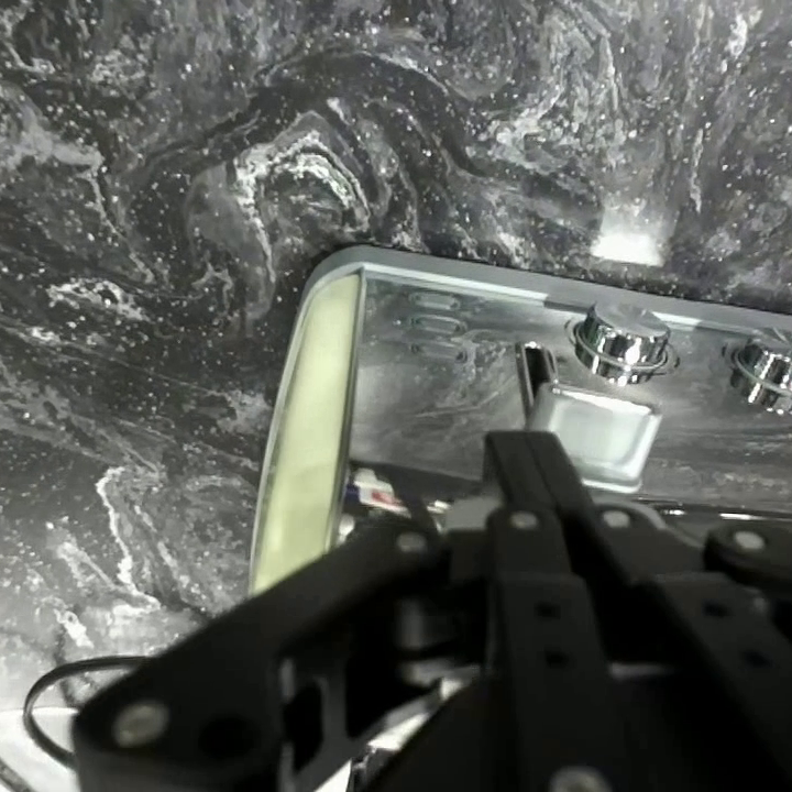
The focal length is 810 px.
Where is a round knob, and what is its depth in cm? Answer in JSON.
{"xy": [623, 333], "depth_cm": 26.3}
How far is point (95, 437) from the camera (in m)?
0.363
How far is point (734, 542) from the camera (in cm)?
11.9
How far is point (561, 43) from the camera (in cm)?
27.7
